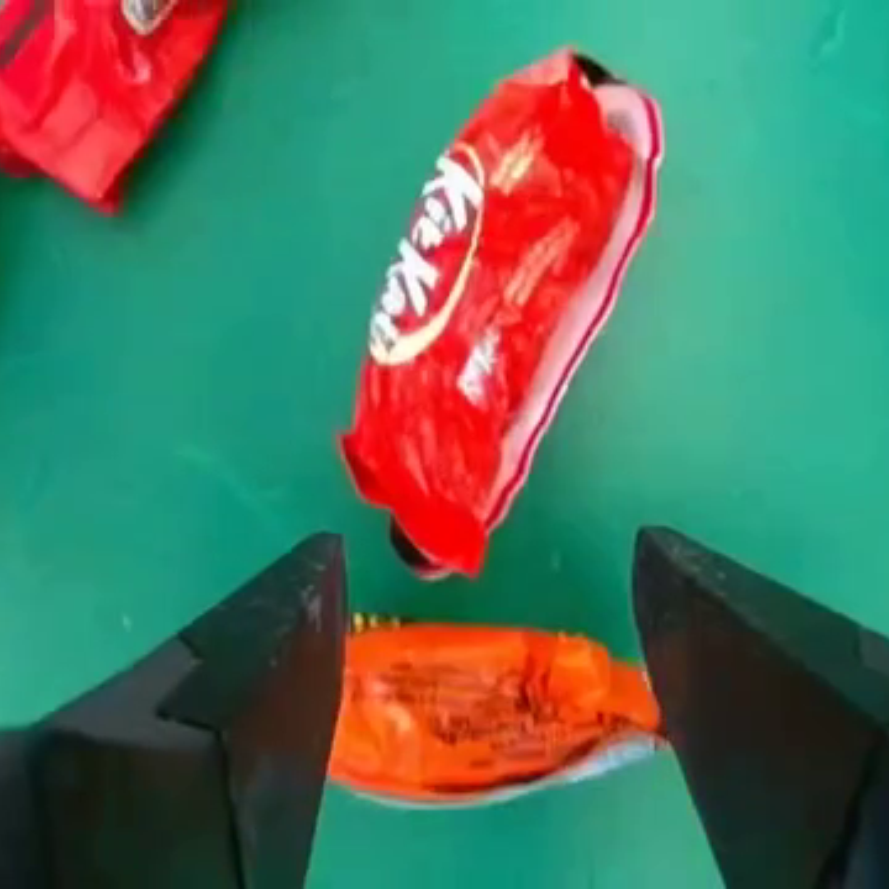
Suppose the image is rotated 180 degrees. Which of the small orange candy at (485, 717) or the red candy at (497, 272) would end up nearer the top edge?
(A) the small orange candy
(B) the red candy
A
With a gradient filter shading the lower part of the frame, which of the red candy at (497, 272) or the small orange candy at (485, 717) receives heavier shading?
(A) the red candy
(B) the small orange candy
B
